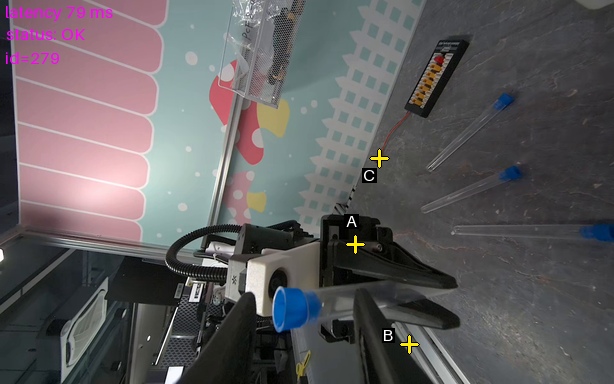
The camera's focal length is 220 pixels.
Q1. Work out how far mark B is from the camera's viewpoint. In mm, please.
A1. ~401 millimeters.

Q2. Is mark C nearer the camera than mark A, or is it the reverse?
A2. Mark A.

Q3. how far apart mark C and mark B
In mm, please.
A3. ~409 millimeters.

